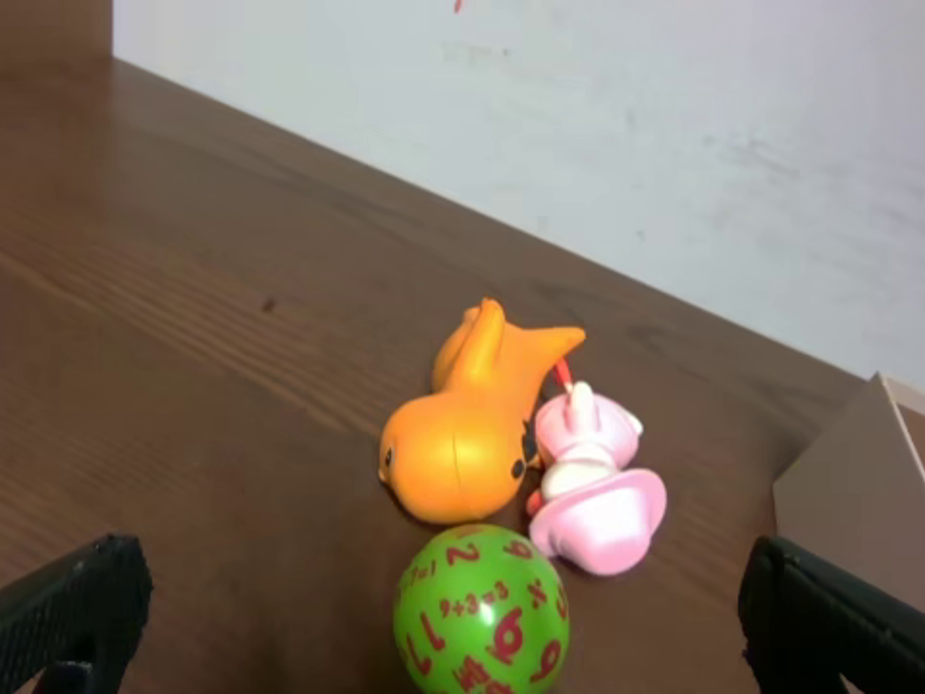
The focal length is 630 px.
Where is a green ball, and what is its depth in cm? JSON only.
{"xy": [482, 629], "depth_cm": 21.1}
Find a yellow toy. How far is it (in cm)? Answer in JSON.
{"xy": [453, 463], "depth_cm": 27.4}
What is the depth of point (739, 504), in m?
0.391
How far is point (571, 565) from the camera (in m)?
0.314
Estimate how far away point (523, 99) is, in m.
0.560
